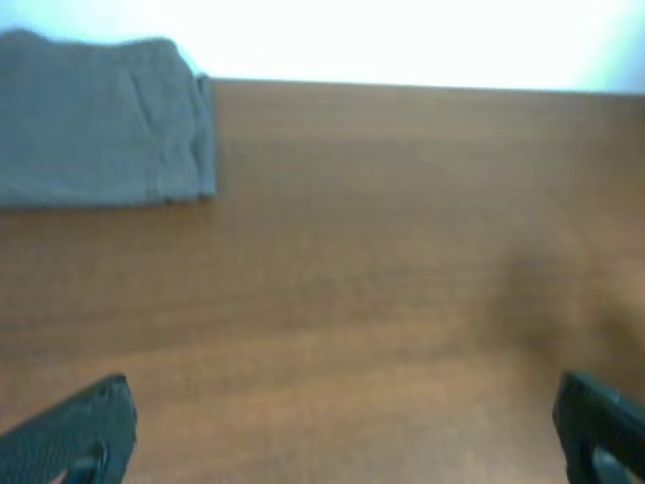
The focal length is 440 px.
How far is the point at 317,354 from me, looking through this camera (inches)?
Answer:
That's 14.9 in.
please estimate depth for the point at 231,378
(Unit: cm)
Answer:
Around 35.6 cm.
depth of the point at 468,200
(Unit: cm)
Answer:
54.2 cm from the camera.
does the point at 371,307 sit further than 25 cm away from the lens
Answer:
yes
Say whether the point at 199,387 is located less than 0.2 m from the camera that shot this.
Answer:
no
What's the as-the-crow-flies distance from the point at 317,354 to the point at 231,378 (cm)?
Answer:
Straight line: 7.4 cm.
